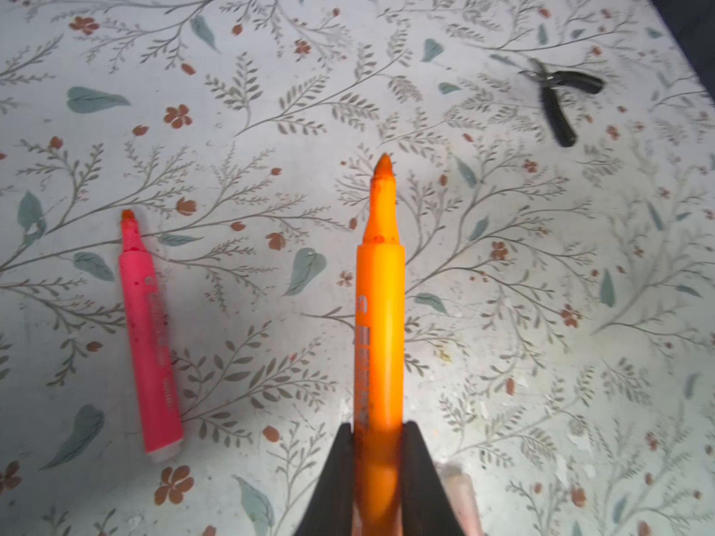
From where the camera is, is the pink pen near x=148, y=334 the more distant one compared to the orange pen near x=378, y=302? Format: JSON
Answer:
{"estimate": true}
From where the camera is, is the point at x=662, y=137 the more distant one compared to the point at x=355, y=205? Format: JSON
Answer:
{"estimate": true}
From where the camera is, is the point at x=708, y=22 the more distant one compared to the point at x=170, y=95? Format: JSON
Answer:
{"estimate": true}
From where the camera is, is the point at x=539, y=451 the more distant one compared to the point at x=569, y=130? Format: JSON
Answer:
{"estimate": false}
